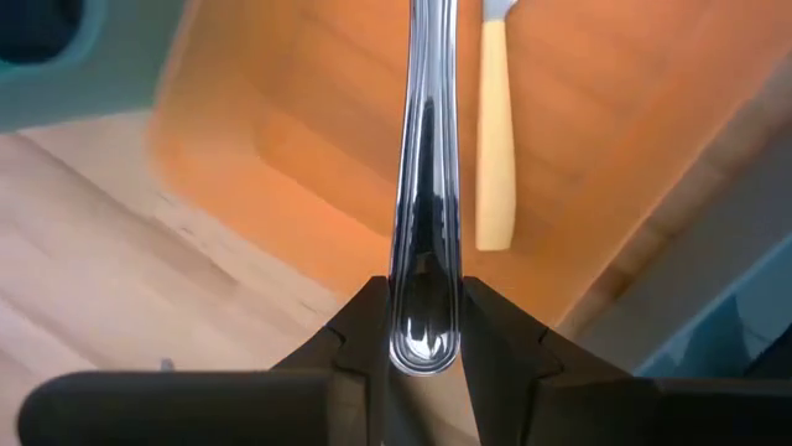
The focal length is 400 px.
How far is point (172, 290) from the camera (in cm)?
28.0
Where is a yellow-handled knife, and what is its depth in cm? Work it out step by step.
Pixel: (496, 136)
Opposite edges: (478, 125), (512, 125)
Size in the image = 512 - 478 = 34 px
True size ~ 1.6 cm
Distance from the camera = focal length * true size / size in the image = 400 * 1.6 / 34 = 18.8 cm
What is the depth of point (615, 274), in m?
0.210
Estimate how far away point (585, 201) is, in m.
0.203
